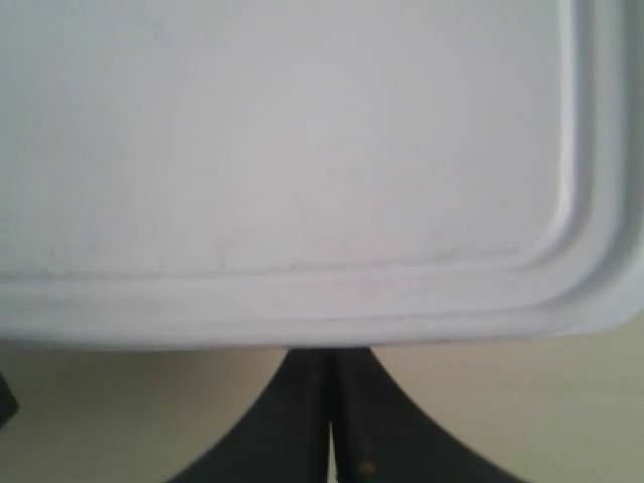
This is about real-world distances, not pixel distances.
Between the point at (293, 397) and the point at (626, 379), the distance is twelve centimetres.
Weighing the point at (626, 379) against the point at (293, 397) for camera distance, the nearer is the point at (293, 397).
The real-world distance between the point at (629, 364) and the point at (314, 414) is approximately twelve centimetres.
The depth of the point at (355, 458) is seven centimetres.
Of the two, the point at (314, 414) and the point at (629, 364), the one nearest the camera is the point at (314, 414).
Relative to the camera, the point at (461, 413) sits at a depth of seventeen centimetres.
